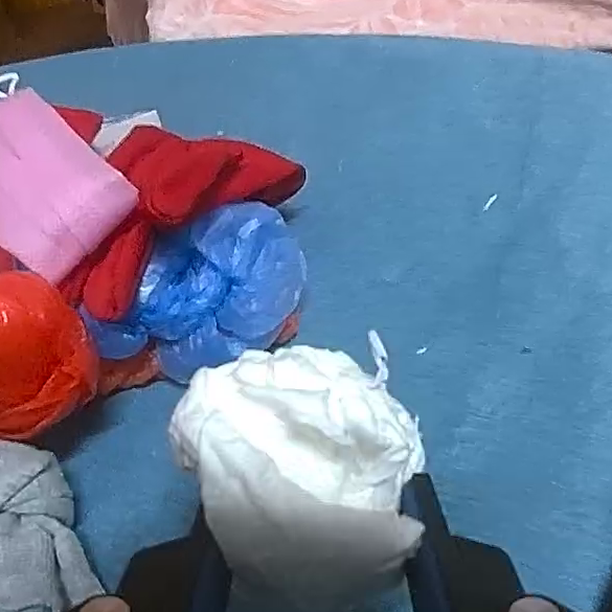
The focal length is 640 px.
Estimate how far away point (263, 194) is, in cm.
22.8
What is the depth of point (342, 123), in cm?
32.9
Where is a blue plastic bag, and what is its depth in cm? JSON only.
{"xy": [223, 281], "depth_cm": 20.5}
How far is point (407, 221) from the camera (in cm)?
26.5
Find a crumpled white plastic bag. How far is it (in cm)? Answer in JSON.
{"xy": [307, 459], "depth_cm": 11.5}
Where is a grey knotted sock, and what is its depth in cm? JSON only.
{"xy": [3, 522], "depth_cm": 15.6}
